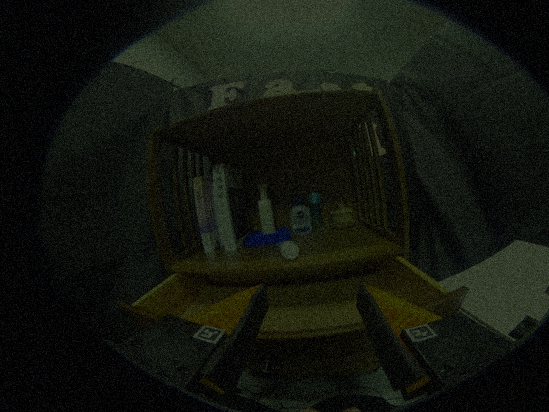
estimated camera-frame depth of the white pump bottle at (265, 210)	58 cm
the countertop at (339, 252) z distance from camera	36 cm
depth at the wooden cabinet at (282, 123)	48 cm
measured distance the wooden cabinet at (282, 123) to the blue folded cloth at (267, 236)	37 cm
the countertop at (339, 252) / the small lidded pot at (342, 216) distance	22 cm
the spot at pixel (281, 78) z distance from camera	111 cm
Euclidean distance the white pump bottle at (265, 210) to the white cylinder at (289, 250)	25 cm
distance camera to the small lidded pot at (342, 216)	55 cm
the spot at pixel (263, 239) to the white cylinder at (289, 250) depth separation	16 cm
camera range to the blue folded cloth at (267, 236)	52 cm
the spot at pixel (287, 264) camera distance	34 cm
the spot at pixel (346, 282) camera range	42 cm
